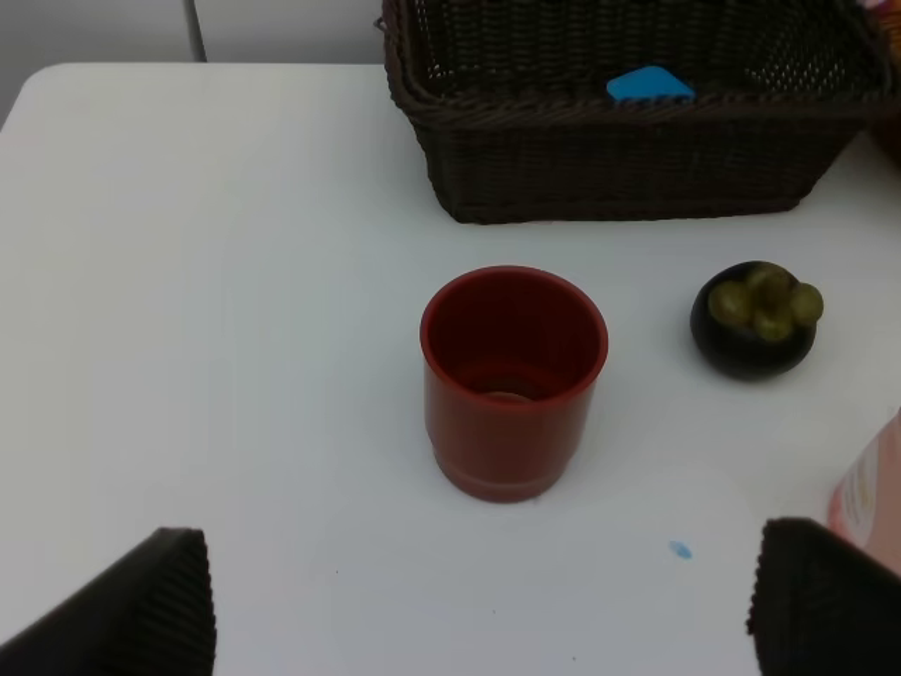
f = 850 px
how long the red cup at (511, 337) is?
11.0 cm

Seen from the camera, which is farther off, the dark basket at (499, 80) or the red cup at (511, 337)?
the dark basket

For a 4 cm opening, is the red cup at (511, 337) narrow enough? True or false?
false

